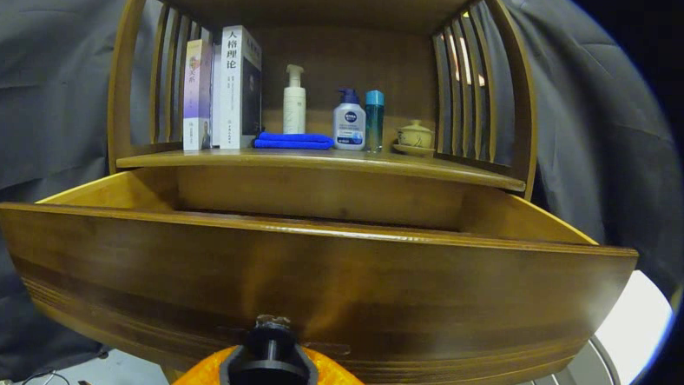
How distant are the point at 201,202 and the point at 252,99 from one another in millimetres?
244

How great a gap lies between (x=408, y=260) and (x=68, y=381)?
1295 millimetres

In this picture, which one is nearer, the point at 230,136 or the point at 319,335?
the point at 319,335

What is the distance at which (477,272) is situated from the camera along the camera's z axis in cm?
13.3

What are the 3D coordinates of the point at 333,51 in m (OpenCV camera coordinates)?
(0.003, -0.383, 0.598)

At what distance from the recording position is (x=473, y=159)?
0.446m

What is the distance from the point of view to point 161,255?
118 millimetres

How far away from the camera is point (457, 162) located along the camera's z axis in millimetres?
506

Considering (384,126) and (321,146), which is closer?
(321,146)

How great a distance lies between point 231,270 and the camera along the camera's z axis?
0.123 metres

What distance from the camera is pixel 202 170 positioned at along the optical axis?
429 mm

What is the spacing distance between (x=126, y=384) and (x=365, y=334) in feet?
3.545

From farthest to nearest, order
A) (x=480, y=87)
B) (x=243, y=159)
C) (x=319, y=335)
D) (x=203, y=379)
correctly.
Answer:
1. (x=480, y=87)
2. (x=243, y=159)
3. (x=319, y=335)
4. (x=203, y=379)

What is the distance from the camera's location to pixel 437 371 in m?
0.144

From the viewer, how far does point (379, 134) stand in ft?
1.797

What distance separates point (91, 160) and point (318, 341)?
95.0 cm

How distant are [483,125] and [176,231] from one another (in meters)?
0.470

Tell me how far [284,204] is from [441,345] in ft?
1.162

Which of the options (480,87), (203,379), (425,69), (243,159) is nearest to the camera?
(203,379)

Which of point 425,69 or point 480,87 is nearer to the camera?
point 480,87

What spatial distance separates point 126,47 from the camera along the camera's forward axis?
0.889 ft

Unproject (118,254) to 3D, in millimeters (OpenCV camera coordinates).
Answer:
(-120, 34, 116)

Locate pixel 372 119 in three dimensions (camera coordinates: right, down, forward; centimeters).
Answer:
(6.5, -16.3, 53.9)
